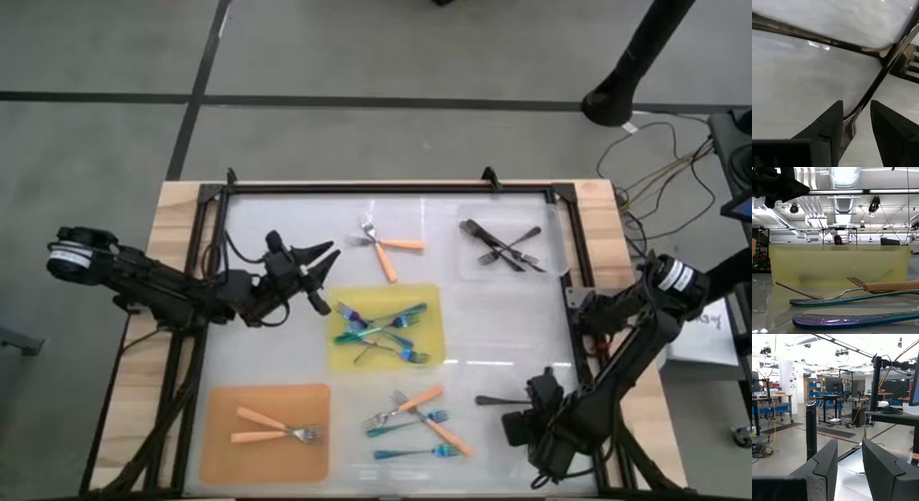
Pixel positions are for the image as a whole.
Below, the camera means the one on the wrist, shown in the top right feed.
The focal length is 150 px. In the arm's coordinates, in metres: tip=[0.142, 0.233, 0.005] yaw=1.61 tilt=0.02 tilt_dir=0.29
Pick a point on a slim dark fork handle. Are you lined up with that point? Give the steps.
Slim dark fork handle: pixel (858, 109)
Where the gripper would land: (860, 103)
Offset right in the picture ≈ -0.001 m
Offset up in the picture ≈ -0.005 m
Picture right, in the arm's axes = (cos(yaw), sin(yaw)) = (cos(1.61), sin(1.61)) = (-0.039, 0.999)
Picture up, in the arm's axes = (-sin(yaw), cos(yaw)) = (-0.999, -0.039)
Move = offset right × picture right + offset up × picture up = -0.001 × (-0.039, 0.999) + (-0.005) × (-0.999, -0.039) = (0.005, -0.001) m
Target = tip + move = (0.142, 0.233) + (0.005, -0.001) = (0.147, 0.232) m
Length of the move = √(0.005² + (-0.001)²) = 0.005 m
Lined up (within 0.02 m)? 0.005 < 0.02, so yes
